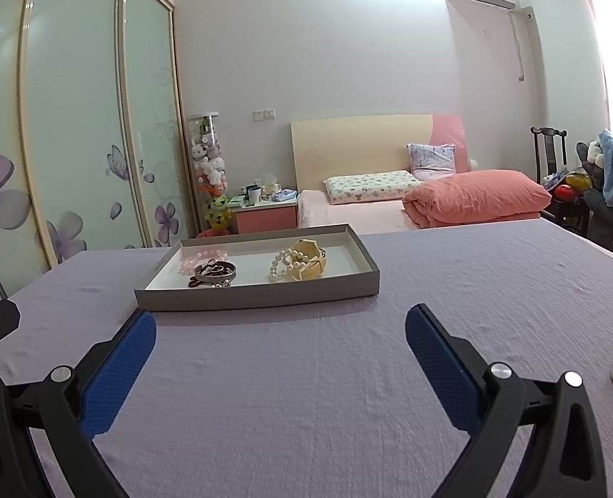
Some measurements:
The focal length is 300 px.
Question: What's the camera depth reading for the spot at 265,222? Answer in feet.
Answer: It's roughly 7.1 feet from the lens.

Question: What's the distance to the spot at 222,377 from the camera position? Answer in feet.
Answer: That's 0.9 feet.

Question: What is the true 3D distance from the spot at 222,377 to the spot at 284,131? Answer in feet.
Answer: Around 7.4 feet.

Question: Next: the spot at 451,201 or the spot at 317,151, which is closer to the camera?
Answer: The spot at 451,201 is in front.

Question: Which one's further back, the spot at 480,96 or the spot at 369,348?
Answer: That's the spot at 480,96.

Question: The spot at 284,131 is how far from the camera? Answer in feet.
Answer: 7.4 feet or so.

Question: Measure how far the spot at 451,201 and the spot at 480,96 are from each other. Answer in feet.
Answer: About 5.9 feet, straight-line.

